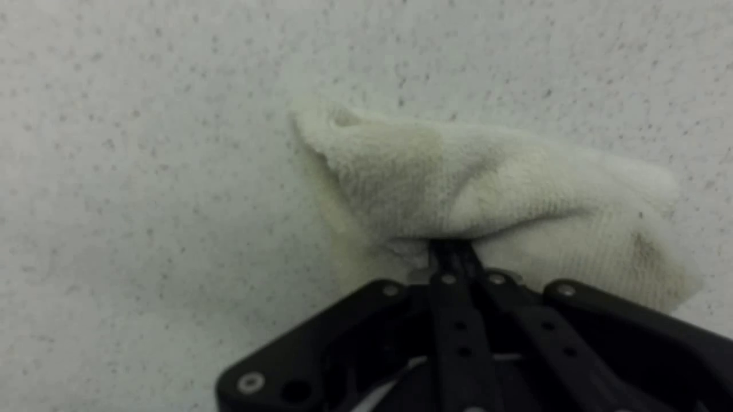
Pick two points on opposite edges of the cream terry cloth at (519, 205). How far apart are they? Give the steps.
Real size: about 13.3 cm
Edges: (316, 193), (668, 215)
Size in pixels = sqrt((668 - 316)^2 + (215 - 193)^2) = 353 px
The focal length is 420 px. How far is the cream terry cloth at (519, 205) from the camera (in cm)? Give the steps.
Depth = focal length * real size / size in pixels = 420 * 13.3 / 353 = 15.8 cm
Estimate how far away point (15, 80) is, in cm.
13.9
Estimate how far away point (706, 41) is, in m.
0.16
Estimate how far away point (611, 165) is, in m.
0.16
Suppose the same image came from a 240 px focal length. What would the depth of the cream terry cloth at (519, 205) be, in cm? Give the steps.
Depth = focal length * real size / size in pixels = 240 * 13.3 / 353 = 9.0 cm
